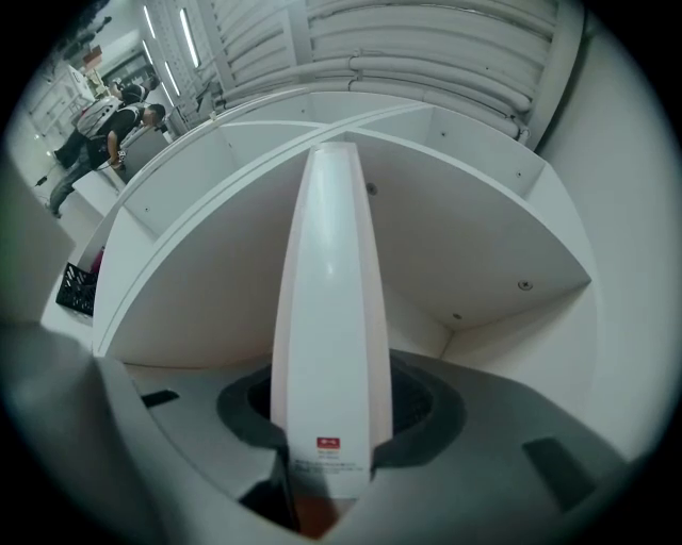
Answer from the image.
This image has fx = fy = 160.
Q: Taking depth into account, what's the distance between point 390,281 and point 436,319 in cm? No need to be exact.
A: 11
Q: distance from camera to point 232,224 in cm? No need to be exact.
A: 10
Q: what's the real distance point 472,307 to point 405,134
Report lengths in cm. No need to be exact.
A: 28
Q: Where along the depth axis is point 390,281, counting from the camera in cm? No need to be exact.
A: 28
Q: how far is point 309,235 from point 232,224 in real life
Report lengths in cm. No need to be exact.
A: 7
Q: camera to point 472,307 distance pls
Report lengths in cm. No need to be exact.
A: 17
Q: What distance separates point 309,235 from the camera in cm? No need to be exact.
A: 8
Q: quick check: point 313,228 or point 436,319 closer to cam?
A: point 313,228
